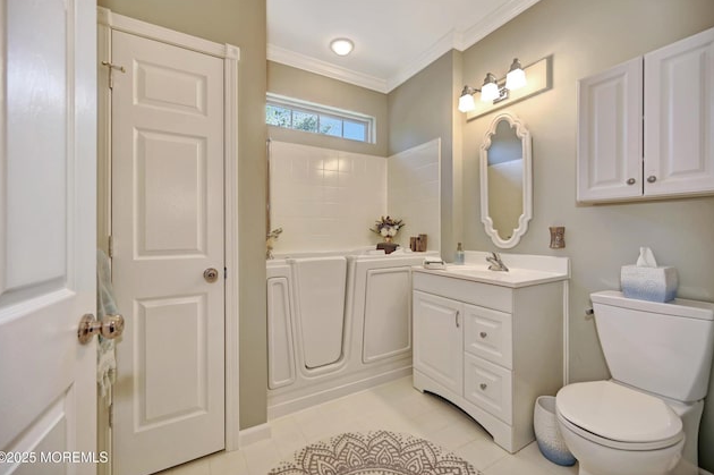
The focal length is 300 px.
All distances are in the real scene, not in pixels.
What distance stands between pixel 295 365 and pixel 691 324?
2.00 metres

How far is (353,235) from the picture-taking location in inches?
125

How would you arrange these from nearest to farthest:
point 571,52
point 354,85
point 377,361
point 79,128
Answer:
point 79,128
point 571,52
point 377,361
point 354,85

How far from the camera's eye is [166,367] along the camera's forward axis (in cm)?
146

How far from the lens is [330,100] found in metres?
3.04

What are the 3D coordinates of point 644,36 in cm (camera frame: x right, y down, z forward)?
(147, -103, 155)

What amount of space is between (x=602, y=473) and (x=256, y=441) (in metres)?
1.61

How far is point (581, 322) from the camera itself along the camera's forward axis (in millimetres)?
1779

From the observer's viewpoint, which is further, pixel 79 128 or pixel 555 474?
pixel 555 474

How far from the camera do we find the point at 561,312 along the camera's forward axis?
183 centimetres

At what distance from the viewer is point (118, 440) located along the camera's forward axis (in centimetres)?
138

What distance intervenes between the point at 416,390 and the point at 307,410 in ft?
2.65

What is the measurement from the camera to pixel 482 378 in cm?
173

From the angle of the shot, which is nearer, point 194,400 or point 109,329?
point 109,329

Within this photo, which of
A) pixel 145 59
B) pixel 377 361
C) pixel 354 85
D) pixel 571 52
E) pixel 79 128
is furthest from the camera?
pixel 354 85

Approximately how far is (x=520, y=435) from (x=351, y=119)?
2992mm

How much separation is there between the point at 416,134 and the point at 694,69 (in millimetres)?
1899

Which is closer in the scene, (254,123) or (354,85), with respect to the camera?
(254,123)

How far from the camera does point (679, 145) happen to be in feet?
4.27

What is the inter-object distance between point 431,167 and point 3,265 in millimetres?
2710

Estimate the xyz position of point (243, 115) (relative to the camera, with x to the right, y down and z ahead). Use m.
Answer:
(-0.61, -0.66, 1.62)

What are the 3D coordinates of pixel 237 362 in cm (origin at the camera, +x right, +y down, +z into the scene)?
(-64, 67, 162)

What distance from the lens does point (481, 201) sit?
2.40 metres
